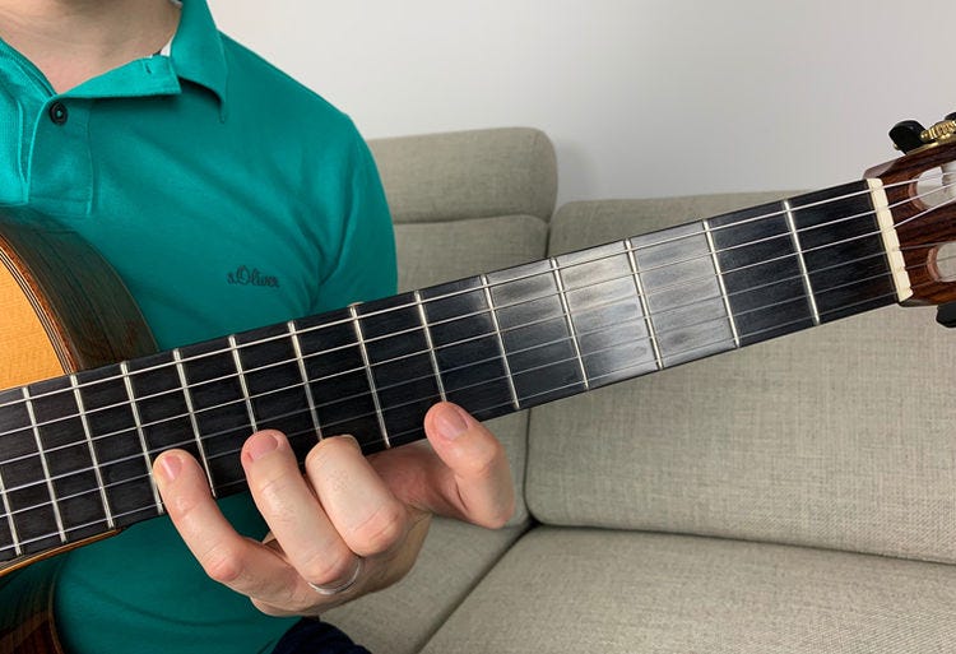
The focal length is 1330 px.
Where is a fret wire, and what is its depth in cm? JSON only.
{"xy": [92, 450], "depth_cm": 51.3}
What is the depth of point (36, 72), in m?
0.56
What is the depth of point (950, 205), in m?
0.51
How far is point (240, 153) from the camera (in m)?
0.61
